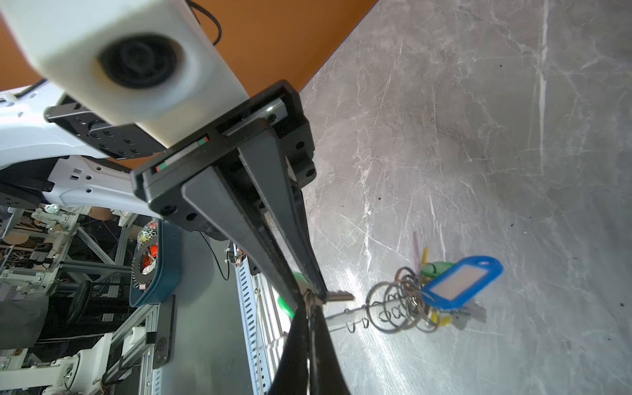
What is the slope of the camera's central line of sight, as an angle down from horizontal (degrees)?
48 deg
